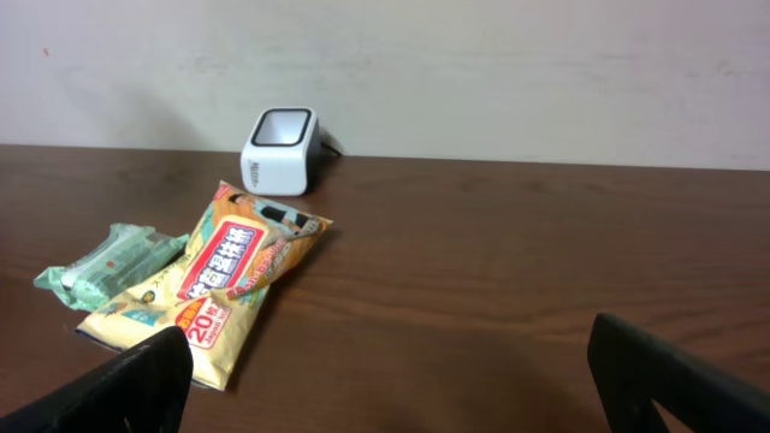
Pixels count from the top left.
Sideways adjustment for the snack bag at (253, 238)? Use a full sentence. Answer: For the fingers to line up with the snack bag at (253, 238), the hand should shift 11.4 centimetres to the left.
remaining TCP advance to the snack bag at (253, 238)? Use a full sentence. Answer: Looking down the gripper's axis, the fingertips are behind the snack bag at (253, 238) by 23.0 centimetres.
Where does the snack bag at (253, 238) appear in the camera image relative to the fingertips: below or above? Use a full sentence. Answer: In the camera image, the snack bag at (253, 238) is above the fingertips.
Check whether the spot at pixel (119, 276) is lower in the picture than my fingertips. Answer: No.
